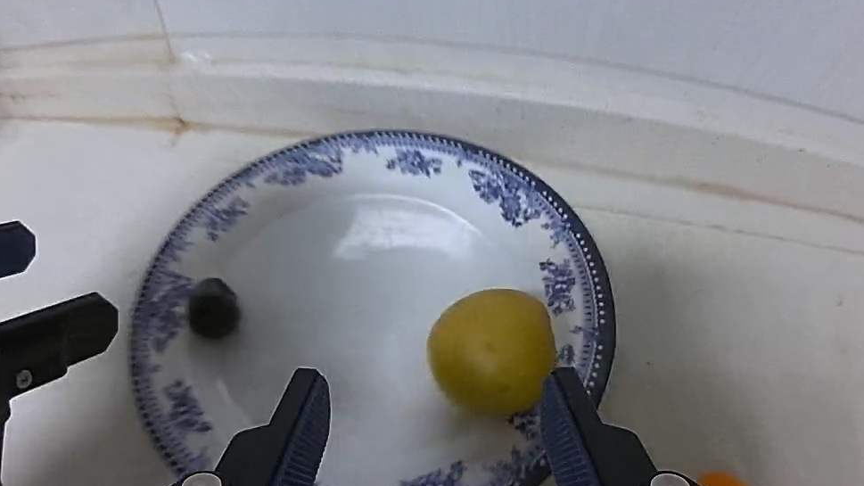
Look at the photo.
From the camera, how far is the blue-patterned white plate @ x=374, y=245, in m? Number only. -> 0.269
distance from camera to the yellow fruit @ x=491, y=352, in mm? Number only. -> 185
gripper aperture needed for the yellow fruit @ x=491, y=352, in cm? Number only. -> 4.6
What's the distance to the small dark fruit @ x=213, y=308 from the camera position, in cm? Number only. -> 22.5
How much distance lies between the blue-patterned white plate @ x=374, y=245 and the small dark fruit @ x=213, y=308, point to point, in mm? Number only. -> 84
